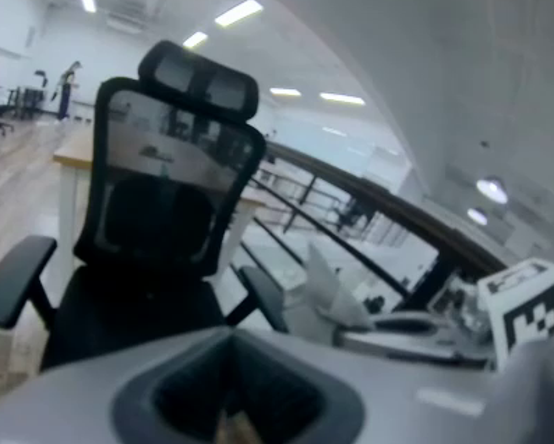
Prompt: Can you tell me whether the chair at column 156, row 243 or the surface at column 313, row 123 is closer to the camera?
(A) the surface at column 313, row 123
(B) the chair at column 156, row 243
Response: B

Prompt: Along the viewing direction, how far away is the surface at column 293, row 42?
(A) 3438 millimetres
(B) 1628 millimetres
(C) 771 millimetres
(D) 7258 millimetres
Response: A

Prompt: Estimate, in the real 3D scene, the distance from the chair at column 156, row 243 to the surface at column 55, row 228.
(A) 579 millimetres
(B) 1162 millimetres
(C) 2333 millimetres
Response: B

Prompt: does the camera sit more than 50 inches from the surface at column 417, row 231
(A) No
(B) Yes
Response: A

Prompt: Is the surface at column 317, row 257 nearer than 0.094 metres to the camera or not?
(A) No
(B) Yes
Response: A

